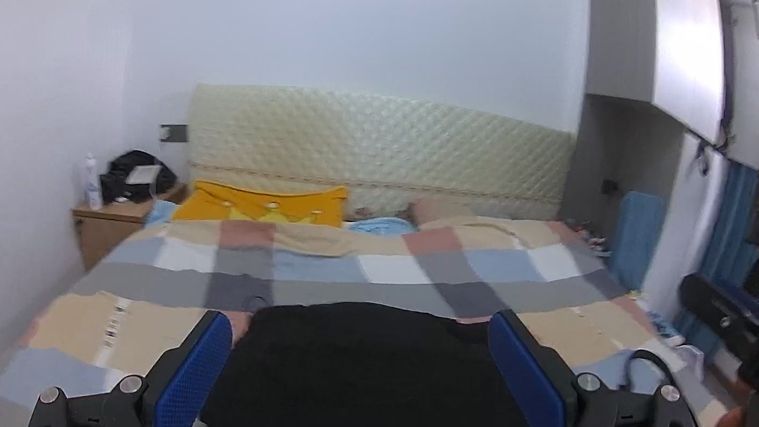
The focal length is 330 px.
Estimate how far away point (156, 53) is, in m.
1.194
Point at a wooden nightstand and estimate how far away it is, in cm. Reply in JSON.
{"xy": [112, 226], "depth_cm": 103.5}
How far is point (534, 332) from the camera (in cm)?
75.3
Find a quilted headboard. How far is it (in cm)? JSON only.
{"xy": [382, 145], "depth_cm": 132.8}
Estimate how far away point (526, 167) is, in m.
1.383
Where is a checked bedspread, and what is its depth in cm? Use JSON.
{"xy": [96, 328], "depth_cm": 53.1}
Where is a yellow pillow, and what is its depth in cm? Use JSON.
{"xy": [263, 204], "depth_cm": 118.1}
